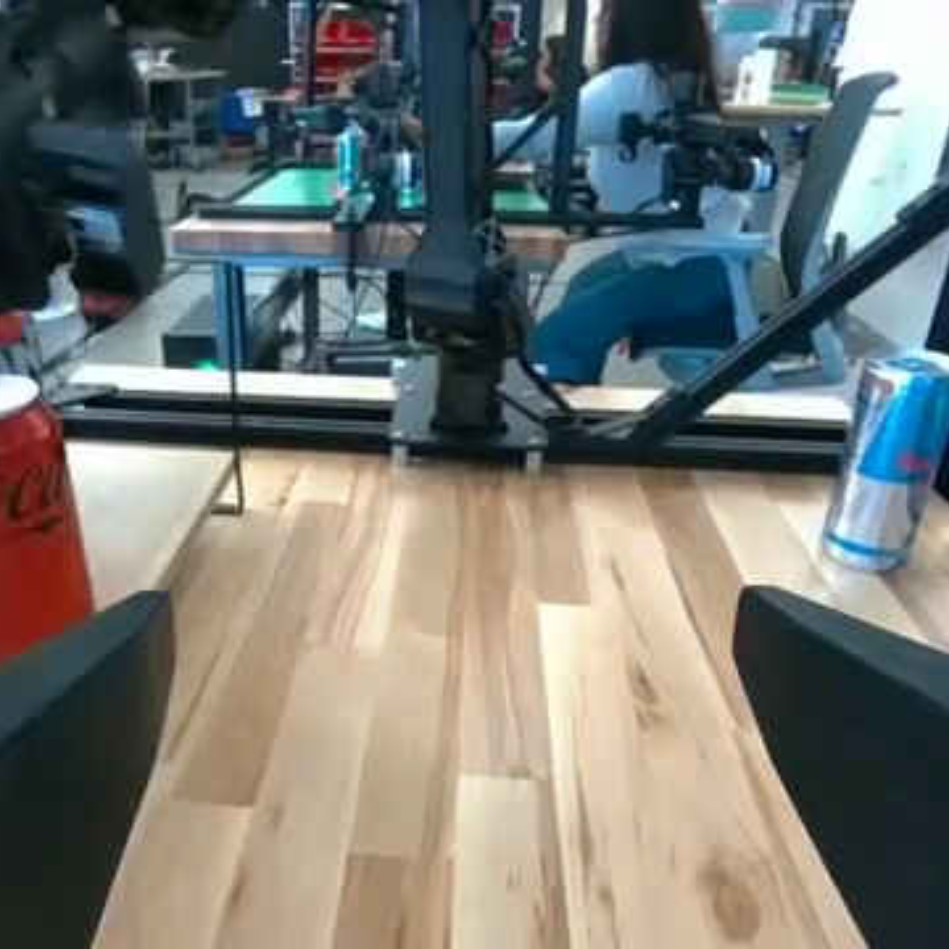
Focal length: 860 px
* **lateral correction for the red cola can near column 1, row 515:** Left
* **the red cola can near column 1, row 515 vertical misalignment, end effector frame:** 0.073 m down
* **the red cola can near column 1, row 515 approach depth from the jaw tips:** 0.218 m
